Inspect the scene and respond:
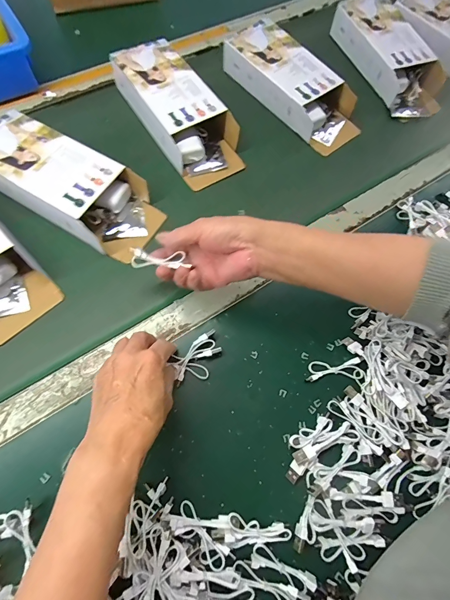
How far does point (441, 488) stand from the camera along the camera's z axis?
1.105 feet

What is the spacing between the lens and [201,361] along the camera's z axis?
0.377 meters

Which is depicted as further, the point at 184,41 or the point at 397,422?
the point at 184,41

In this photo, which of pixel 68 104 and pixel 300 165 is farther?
pixel 300 165

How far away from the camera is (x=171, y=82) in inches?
18.87

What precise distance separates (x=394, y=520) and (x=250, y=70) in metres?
0.649

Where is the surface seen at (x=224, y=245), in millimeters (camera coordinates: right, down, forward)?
(-1, -54, 314)

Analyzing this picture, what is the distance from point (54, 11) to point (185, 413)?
764 mm

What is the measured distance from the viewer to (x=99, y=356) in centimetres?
37.6

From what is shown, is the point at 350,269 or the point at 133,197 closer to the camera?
the point at 350,269

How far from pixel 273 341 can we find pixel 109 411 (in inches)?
8.19

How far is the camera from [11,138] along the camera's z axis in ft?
1.377

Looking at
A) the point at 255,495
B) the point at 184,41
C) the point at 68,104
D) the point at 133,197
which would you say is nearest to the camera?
the point at 255,495

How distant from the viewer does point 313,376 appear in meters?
0.373

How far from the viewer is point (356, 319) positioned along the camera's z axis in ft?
1.329

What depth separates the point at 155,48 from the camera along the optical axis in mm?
507

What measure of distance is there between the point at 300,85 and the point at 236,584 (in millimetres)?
638

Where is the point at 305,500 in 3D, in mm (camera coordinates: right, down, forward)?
(84, 208, 330)

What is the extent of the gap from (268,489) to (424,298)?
0.246m

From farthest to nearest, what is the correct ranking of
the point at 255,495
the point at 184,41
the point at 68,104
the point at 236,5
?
the point at 236,5
the point at 184,41
the point at 68,104
the point at 255,495

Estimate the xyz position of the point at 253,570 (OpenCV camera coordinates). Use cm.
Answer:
(2.8, 26.0, 30.6)

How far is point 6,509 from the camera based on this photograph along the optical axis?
11.91 inches

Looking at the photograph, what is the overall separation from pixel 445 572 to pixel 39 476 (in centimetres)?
36.3
